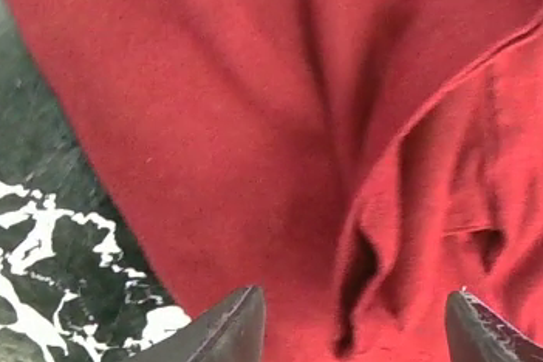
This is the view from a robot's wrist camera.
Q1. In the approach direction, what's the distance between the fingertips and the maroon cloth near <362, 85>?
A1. Around 8.7 centimeters forward.

